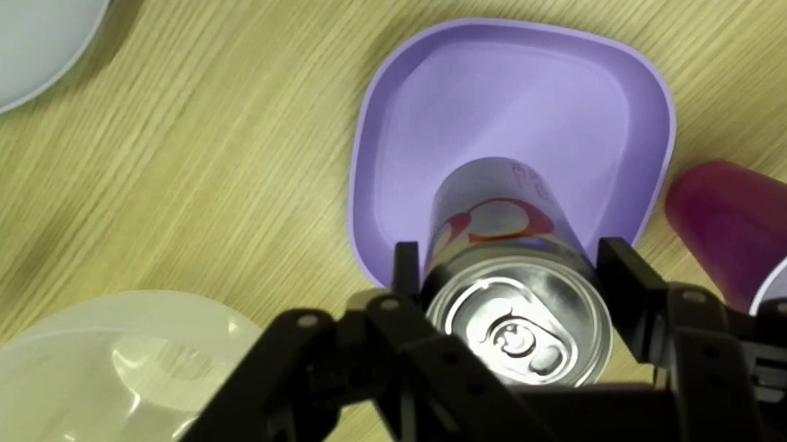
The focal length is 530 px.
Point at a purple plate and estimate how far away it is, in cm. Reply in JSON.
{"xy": [541, 94], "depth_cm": 31.4}
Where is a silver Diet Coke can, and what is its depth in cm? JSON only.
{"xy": [512, 299], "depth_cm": 14.3}
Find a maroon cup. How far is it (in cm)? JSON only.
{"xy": [742, 216], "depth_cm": 27.8}
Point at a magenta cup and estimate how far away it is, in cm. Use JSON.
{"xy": [777, 239], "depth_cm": 24.9}
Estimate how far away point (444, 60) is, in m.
0.302
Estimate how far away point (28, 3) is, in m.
0.277
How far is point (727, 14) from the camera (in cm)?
30.3
